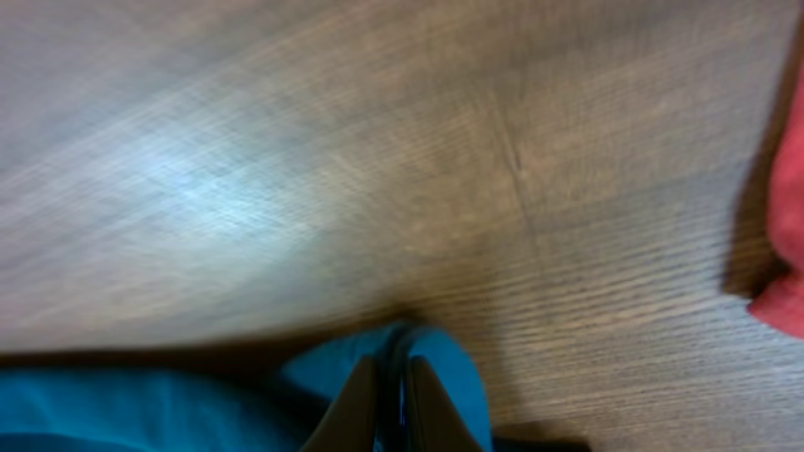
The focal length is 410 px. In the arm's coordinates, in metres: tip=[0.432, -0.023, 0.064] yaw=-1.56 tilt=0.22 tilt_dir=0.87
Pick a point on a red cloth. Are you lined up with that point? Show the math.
Red cloth: at (776, 308)
Going straight down, the gripper lands at: (429, 262)
Error right in the image ≈ 0.114 m
Error up in the image ≈ -0.001 m
Image right, in the arm's axes = (cos(yaw), sin(yaw)) = (cos(-1.56), sin(-1.56)) = (0.011, -1.000)
Image up, in the arm's axes = (-sin(yaw), cos(yaw)) = (1.000, 0.011)
Move = error right * image right + error up * image up = 0.114 * (0.011, -1.000) + (-0.001) * (1.000, 0.011) = (0.000, -0.114) m
New position = tip + move = (0.432, -0.023) + (0.000, -0.114) = (0.432, -0.137) m
Distance to move = sqrt(0.000^2 + (-0.114)^2) = 0.114 m
Lined up (within 0.02 m)? 0.114 >= 0.02, so no
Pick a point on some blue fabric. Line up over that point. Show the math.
Blue fabric: at (109, 409)
Going straight down, the gripper lands at: (429, 262)
Error right in the image ≈ -0.161 m
Error up in the image ≈ -0.089 m
Image right, in the arm's axes = (cos(yaw), sin(yaw)) = (cos(-1.56), sin(-1.56)) = (0.011, -1.000)
Image up, in the arm's axes = (-sin(yaw), cos(yaw)) = (1.000, 0.011)
Move = error right * image right + error up * image up = -0.161 * (0.011, -1.000) + (-0.089) * (1.000, 0.011) = (-0.091, 0.160) m
New position = tip + move = (0.432, -0.023) + (-0.091, 0.160) = (0.341, 0.137) m
Distance to move = sqrt((-0.091)^2 + 0.160^2) = 0.184 m
Lined up to begin with (within 0.02 m)? 0.184 >= 0.02, so no
